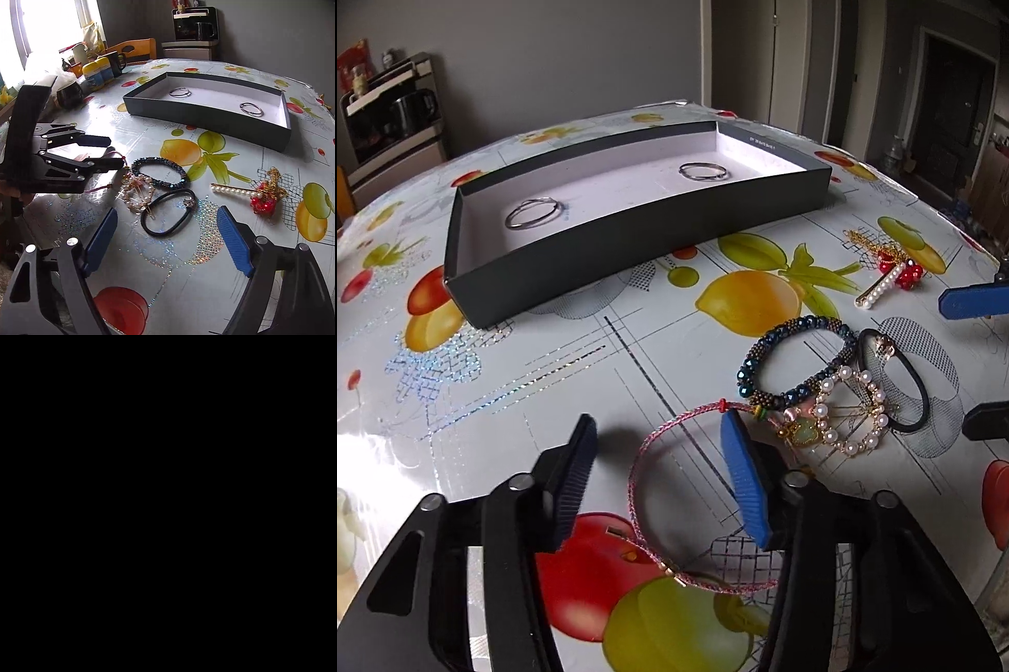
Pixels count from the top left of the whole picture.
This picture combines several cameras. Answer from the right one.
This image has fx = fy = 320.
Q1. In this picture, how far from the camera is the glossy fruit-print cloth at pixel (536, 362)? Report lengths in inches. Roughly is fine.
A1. 6 inches

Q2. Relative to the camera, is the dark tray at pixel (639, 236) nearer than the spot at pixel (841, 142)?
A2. yes

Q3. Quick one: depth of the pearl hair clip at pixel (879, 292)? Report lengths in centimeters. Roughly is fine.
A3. 17 centimeters

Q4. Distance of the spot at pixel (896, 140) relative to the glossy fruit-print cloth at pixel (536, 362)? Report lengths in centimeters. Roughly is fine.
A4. 386 centimeters

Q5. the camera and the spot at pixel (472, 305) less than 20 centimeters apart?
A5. yes

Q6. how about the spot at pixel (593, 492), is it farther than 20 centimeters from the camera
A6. no

